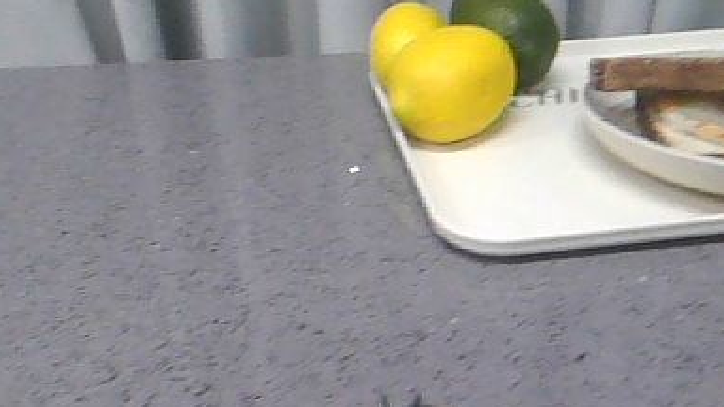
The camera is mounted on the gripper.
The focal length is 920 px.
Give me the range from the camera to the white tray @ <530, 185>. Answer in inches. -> 19.3 in
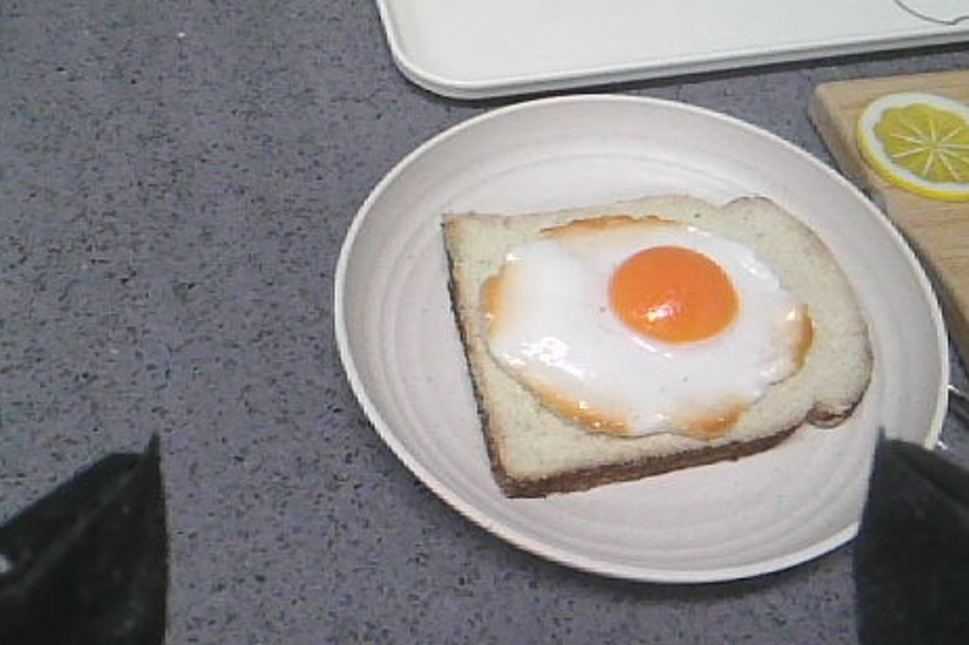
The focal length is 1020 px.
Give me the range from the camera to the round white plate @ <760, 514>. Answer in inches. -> 12.2 in
